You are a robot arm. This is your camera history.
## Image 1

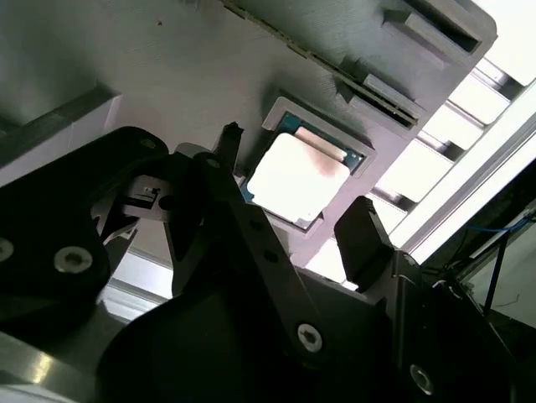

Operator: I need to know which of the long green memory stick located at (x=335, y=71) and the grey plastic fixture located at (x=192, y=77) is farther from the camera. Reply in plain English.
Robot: When the long green memory stick located at (x=335, y=71) and the grey plastic fixture located at (x=192, y=77) are compared by camera distance, the farther is the grey plastic fixture.
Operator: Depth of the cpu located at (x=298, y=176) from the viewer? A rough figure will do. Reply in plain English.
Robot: The cpu located at (x=298, y=176) has a depth from the camera of 17 centimeters.
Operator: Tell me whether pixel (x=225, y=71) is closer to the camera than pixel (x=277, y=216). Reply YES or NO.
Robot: YES
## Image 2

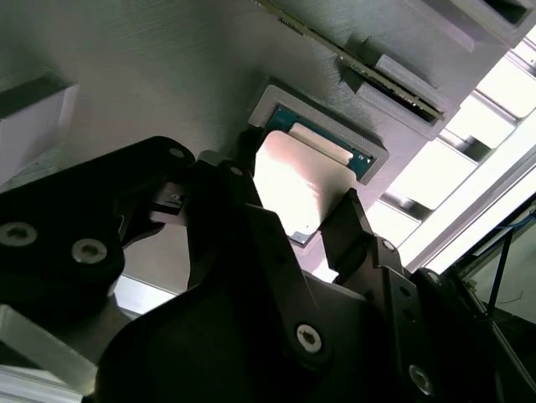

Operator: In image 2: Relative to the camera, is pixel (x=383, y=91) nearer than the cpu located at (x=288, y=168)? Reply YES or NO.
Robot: YES
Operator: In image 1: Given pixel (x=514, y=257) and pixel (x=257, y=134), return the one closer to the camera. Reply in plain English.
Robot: For pixel (x=514, y=257) versus pixel (x=257, y=134), closer to the camera is pixel (x=257, y=134).
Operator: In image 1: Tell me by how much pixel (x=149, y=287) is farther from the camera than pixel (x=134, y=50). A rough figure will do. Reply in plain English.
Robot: Pixel (x=149, y=287) sits deeper in the scene than pixel (x=134, y=50), by 9 centimeters.
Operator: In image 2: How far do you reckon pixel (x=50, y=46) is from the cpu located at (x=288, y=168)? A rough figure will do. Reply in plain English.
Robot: As the crow flies, pixel (x=50, y=46) to the cpu located at (x=288, y=168) is 10 centimeters.
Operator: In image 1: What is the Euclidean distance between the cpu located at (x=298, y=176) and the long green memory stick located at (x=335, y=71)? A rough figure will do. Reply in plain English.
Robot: In the real scene, the cpu located at (x=298, y=176) and the long green memory stick located at (x=335, y=71) are separated by 6 centimeters, point to point.
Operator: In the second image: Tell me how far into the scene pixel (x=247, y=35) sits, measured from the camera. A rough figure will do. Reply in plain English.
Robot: Pixel (x=247, y=35) lies at roughly 12 centimeters from the camera.
